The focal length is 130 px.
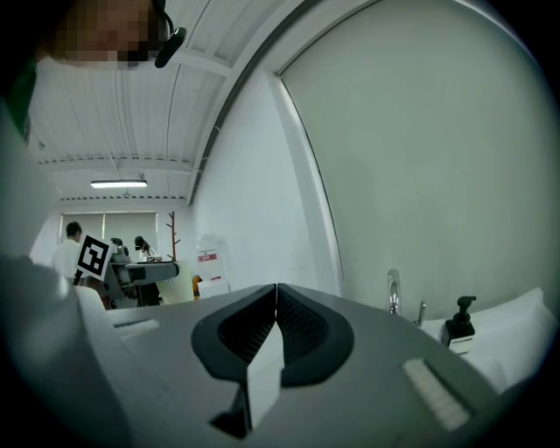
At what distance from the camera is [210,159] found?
1898 millimetres

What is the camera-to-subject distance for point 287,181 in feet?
2.046

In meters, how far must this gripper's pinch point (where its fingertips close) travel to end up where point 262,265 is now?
0.724

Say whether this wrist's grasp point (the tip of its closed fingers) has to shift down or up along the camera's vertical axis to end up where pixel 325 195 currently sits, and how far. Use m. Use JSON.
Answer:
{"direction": "up", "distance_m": 0.168}

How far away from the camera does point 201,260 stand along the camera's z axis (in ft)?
3.974

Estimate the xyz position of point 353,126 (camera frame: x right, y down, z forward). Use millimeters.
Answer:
(338, -428, 481)

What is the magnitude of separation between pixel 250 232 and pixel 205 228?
1.644 meters

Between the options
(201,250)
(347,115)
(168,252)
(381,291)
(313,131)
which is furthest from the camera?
(168,252)

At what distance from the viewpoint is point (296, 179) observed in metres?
0.584

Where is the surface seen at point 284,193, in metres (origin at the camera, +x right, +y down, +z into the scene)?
(0.029, -0.130, 0.638)

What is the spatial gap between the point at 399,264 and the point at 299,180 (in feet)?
1.696

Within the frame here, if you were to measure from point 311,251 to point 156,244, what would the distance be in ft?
14.442

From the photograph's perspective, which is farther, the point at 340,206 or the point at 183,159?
the point at 183,159

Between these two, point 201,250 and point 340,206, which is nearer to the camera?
point 340,206

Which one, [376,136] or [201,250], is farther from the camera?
[201,250]

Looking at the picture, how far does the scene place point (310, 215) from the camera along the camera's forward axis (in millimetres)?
540

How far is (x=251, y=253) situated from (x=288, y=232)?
1.272 feet

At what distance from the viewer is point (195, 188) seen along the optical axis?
9.967 ft

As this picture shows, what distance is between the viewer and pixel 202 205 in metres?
2.278

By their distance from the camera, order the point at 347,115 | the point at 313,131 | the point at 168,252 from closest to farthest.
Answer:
1. the point at 347,115
2. the point at 313,131
3. the point at 168,252

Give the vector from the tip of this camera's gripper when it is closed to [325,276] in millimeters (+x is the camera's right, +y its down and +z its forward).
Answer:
(202, 178, 401)

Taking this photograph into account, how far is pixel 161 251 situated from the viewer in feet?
9.821

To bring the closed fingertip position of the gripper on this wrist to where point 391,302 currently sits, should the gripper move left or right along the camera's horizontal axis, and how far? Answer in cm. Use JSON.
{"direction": "right", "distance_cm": 29.2}

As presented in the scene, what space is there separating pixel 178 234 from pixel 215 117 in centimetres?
344.1

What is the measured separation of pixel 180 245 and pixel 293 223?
4082 mm

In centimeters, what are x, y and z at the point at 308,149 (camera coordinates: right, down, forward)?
(15.5, -37.3, 63.7)

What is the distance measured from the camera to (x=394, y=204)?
15.22 inches
